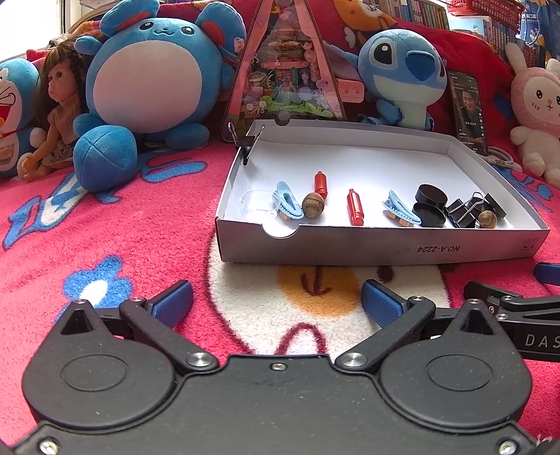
[request] What's the as-the-crow-flies distance from point (335, 329) to point (405, 134)? (in m) A rough figure will do.
[reply] 0.30 m
[request] Give the depth of point (81, 119) relative to the camera. (in m) A rough figure will do.
[reply] 0.25 m
[request] i need the depth for point (176, 340)
(in m) A rough figure will do.
[reply] 0.07 m
[request] Can you tell me which is farther away, point (440, 53) or point (183, 177)?
[reply] point (440, 53)
[request] distance point (440, 53) and point (424, 23)
(in m) A rough figure will do.
[reply] 0.10 m
[request] What's the range from the camera to point (405, 134)? (in m) A rough figure will do.
[reply] 0.32 m
[request] how far is it point (183, 177) to point (176, 340)
(in m) A rough figure will do.
[reply] 0.22 m
[request] How much deeper does point (424, 23) sit in the image than point (335, 329)? (in m) A rough figure will do.
[reply] 0.23 m
